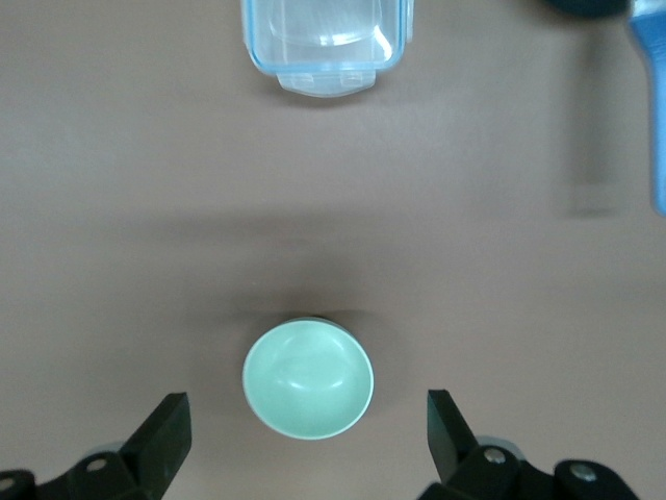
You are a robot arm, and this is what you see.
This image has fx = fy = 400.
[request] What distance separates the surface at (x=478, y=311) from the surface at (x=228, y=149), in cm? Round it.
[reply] They're about 32 centimeters apart.
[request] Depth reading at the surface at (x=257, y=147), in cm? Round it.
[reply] Its depth is about 41 centimeters.
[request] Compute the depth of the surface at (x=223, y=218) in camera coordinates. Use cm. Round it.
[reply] Somewhere near 43 centimeters.
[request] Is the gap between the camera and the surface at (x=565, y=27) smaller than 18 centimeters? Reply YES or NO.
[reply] NO
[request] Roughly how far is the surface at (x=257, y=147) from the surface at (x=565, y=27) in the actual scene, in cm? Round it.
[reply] Roughly 32 centimeters in a straight line.
